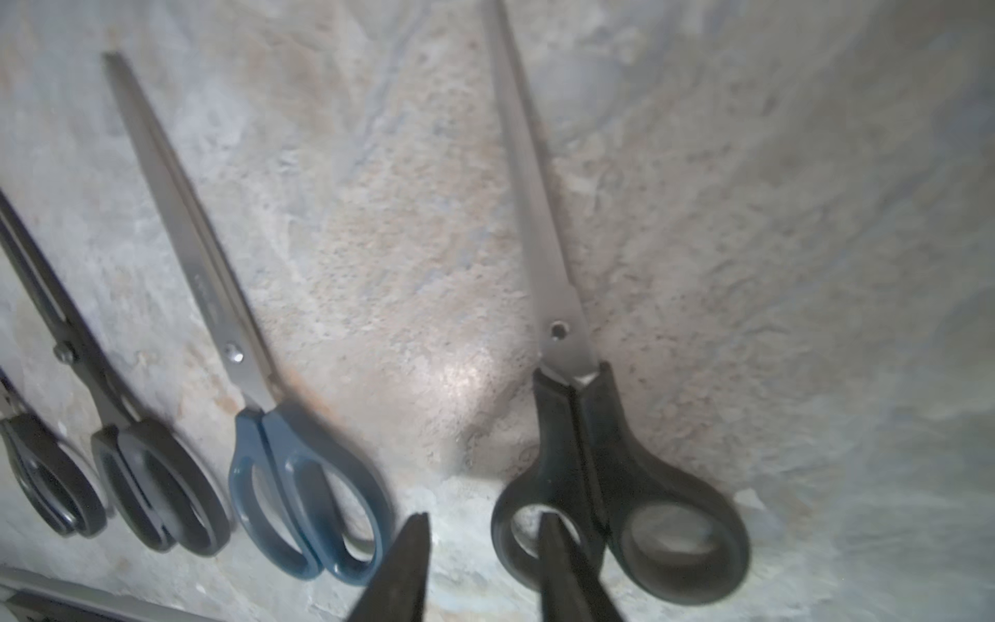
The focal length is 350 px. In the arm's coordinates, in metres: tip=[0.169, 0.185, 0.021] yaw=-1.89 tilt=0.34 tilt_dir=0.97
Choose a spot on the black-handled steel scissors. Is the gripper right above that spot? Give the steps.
Black-handled steel scissors: at (592, 457)
Going straight down, the gripper lands at: (495, 500)
Gap right in the image ≈ 0.025 m
Gap up in the image ≈ 0.020 m
Image right, in the arm's axes = (cos(yaw), sin(yaw)) = (cos(-1.89), sin(-1.89)) = (-0.314, -0.949)
Image up, in the arm's axes = (-sin(yaw), cos(yaw)) = (0.949, -0.314)
Move = gap right · image right + gap up · image up = 0.025 · (-0.314, -0.949) + 0.020 · (0.949, -0.314) = (0.011, -0.030) m
Target = tip + move = (0.169, 0.185) + (0.011, -0.030) = (0.180, 0.155) m
Distance to move = √(0.011² + (-0.030)²) = 0.032 m
Lined up (within 0.02 m)? 0.032 ≥ 0.02, so no
